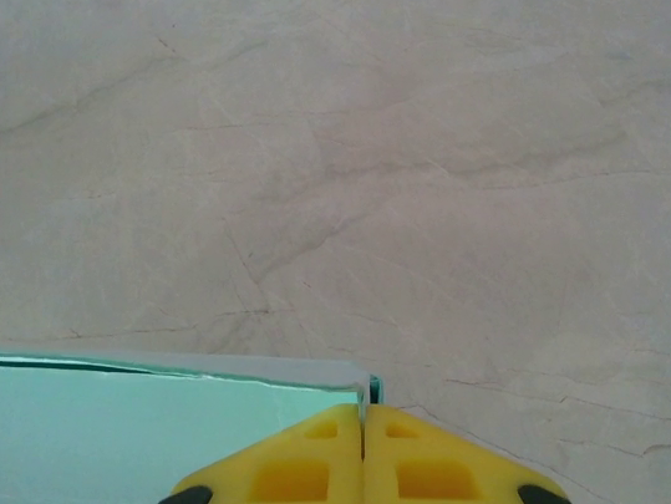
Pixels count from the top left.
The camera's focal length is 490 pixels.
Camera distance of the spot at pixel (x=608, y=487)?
Around 18.5 cm
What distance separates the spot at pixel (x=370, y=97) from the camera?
Around 27.8 cm
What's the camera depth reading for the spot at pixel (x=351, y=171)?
Around 26.0 cm
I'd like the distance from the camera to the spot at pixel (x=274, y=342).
Around 23.0 cm
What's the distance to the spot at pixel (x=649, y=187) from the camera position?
Around 23.1 cm
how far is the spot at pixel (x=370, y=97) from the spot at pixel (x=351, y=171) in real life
Around 5.0 cm
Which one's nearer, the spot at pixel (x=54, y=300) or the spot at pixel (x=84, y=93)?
The spot at pixel (x=54, y=300)
